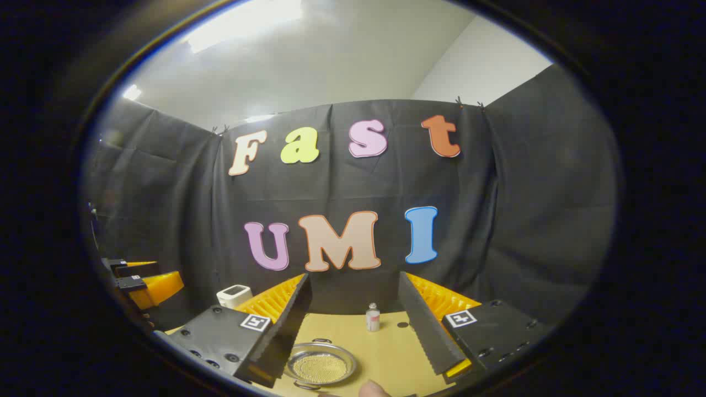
distant one of the surface at (397, 222), the small bottle at (373, 318):
The surface at (397, 222).
spatial distance the surface at (314, 304) to the small bottle at (373, 318):
35.8 cm.
3D dist the surface at (246, 128) to the surface at (461, 162):
133.3 cm.
measured distance the surface at (397, 222) to the surface at (311, 164):
52.9 cm.
the surface at (246, 128) distance to camera:
90.6 cm.
the surface at (419, 223) depth from viewpoint:
79.0 cm.
